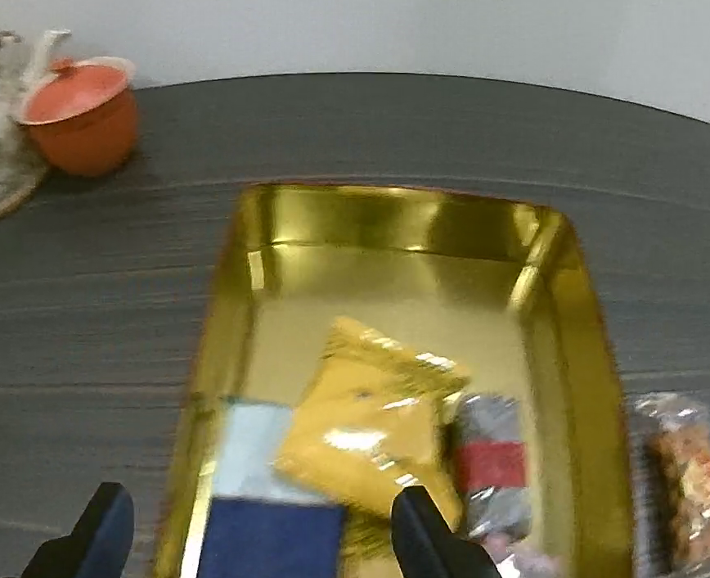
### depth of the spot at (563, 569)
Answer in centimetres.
Around 18.6 cm

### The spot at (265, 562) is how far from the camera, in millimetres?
Around 154 mm

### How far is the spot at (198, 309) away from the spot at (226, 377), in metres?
Around 0.056 m

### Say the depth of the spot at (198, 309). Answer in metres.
Around 0.261 m

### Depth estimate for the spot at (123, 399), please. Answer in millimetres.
Around 225 mm

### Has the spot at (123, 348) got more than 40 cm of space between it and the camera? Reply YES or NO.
NO

